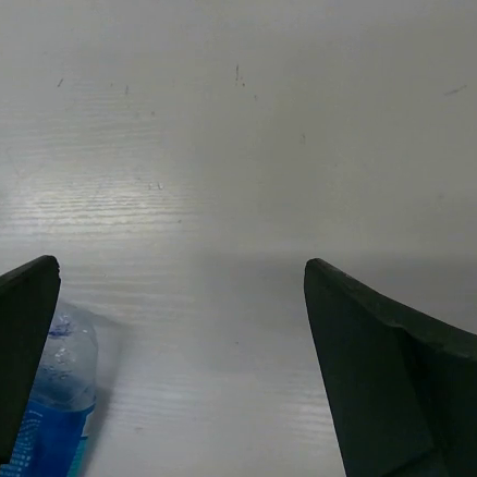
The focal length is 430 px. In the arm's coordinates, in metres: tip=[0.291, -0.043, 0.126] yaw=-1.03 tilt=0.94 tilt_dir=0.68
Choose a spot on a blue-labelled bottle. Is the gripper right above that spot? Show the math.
Blue-labelled bottle: pixel (51, 438)
Going straight down, the gripper lands at: (220, 254)
Offset right in the picture ~ -0.097 m
Offset up in the picture ~ -0.110 m
Picture right, in the arm's axes = (cos(yaw), sin(yaw)) = (cos(-1.03), sin(-1.03)) = (0.515, -0.857)
Picture up, in the arm's axes = (-sin(yaw), cos(yaw)) = (0.857, 0.515)
Move = offset right * picture right + offset up * picture up = -0.097 * (0.515, -0.857) + (-0.110) * (0.857, 0.515) = (-0.144, 0.026) m
New position = tip + move = (0.291, -0.043) + (-0.144, 0.026) = (0.147, -0.017) m
Length of the move = sqrt((-0.144)**2 + 0.026**2) = 0.146 m
Lined up (within 0.02 m)? 0.146 >= 0.02, so no
